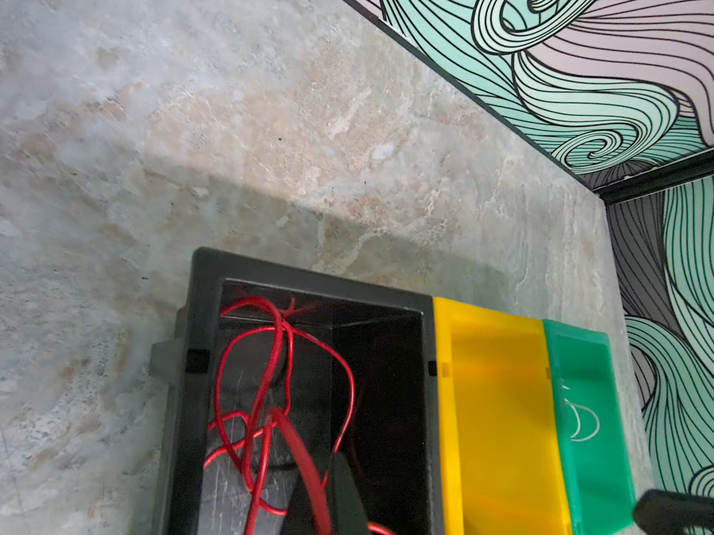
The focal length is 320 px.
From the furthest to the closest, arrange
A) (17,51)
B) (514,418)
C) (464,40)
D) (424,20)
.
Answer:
(464,40)
(424,20)
(514,418)
(17,51)

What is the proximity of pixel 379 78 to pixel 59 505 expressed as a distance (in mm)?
356

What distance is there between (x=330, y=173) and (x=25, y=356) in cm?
20.6

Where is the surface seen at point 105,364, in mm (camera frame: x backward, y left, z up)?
(-138, 118, -43)

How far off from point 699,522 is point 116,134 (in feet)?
0.983

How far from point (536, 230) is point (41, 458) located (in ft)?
1.713

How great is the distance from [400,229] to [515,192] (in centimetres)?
23.6

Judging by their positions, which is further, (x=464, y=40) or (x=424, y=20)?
(x=464, y=40)

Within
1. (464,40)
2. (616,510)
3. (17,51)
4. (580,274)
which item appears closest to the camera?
(17,51)

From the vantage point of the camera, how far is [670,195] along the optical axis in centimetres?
66.7

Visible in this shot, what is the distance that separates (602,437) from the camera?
0.302 metres

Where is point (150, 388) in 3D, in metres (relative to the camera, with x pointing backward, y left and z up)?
(-0.148, 0.103, -0.056)

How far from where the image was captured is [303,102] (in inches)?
9.87

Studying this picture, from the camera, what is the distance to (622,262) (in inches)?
27.54

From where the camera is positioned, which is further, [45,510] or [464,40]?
[464,40]

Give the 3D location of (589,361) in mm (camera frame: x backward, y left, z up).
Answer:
(-319, -207, -80)

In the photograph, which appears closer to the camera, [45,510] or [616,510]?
[45,510]

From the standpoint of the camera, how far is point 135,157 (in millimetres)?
165

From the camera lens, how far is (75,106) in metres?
0.152

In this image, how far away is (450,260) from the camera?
331 mm

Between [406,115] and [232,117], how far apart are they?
0.185 m

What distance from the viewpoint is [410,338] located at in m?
0.168

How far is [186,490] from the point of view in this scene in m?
0.087
